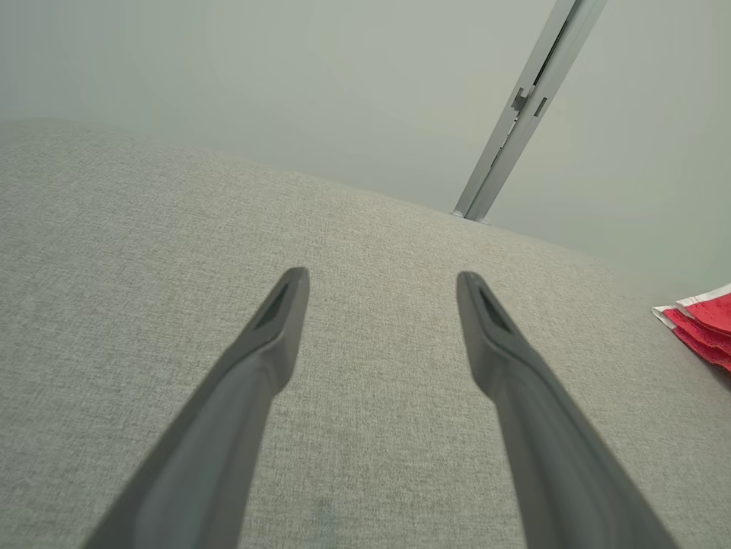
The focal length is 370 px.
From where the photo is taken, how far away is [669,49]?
1.811ft

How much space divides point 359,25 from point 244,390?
618 mm

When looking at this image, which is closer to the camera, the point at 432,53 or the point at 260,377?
the point at 260,377

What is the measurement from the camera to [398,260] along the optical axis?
30.6 centimetres

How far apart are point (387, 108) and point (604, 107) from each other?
0.372m

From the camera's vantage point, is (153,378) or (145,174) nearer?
(153,378)

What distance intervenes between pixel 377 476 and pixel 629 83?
725 millimetres

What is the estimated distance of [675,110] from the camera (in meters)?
0.611

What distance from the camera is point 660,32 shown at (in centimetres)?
53.8

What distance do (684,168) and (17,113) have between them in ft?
3.940

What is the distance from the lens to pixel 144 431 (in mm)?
156

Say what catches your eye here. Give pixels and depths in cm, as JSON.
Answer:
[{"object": "grey upright post", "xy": [531, 107], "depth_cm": 62.4}]

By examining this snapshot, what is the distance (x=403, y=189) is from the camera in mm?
707

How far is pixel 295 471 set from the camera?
163 millimetres

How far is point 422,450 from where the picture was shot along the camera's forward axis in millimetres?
187

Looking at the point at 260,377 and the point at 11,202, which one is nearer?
the point at 260,377

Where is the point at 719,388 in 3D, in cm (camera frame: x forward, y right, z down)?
(30.4, 30.2, 9.7)

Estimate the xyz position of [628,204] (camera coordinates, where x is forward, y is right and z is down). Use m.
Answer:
(0.737, 0.535, -0.142)
